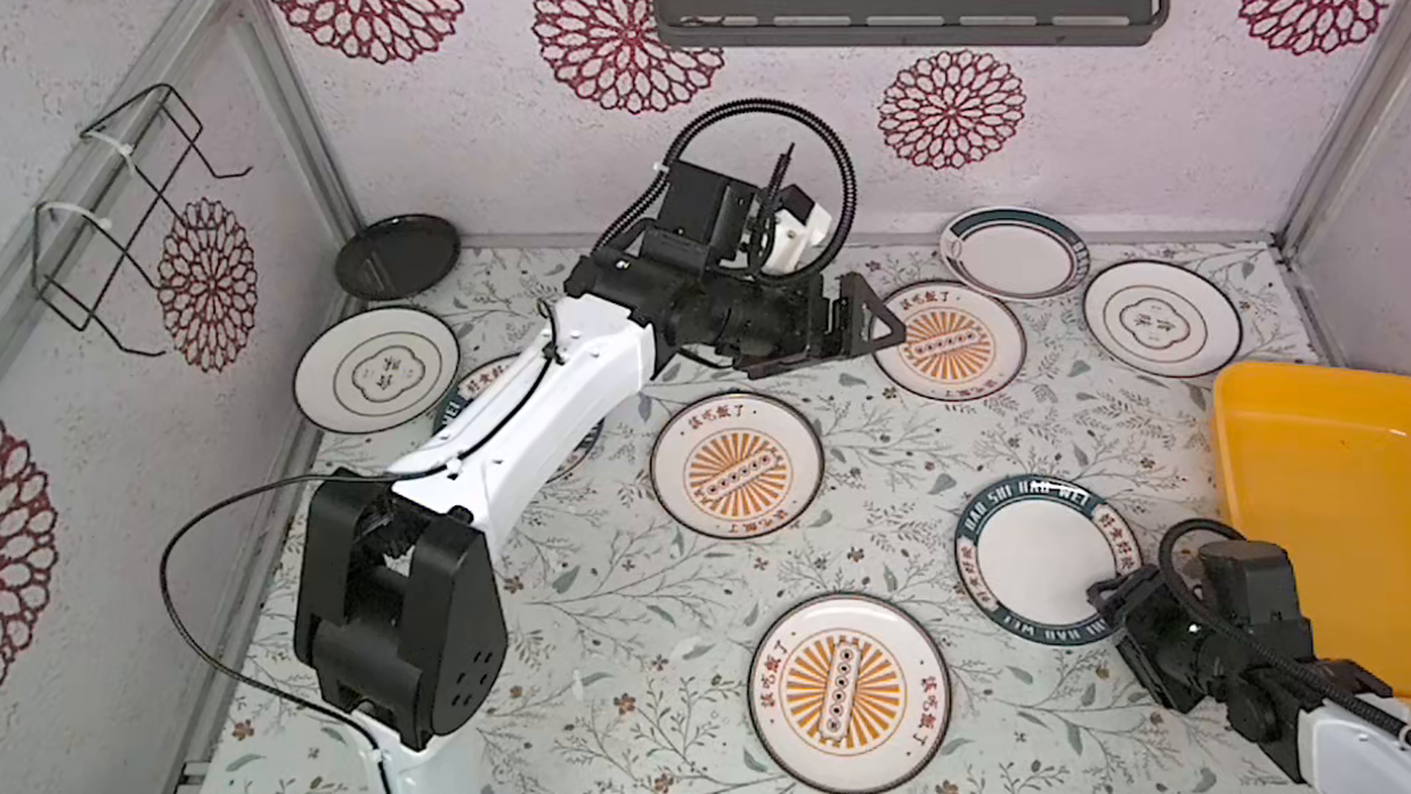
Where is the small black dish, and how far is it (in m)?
(400, 257), 1.216 m
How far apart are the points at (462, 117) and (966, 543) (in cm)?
73.7
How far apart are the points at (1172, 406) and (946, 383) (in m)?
0.247
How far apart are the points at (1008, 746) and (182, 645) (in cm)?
64.6
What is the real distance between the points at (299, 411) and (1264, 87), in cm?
113.1
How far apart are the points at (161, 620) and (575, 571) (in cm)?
49.4
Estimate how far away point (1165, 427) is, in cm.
106.6
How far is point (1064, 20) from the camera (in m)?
0.972
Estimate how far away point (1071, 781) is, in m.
0.836
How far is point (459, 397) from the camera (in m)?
1.077
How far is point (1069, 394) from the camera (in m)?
1.104
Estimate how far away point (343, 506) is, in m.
0.491
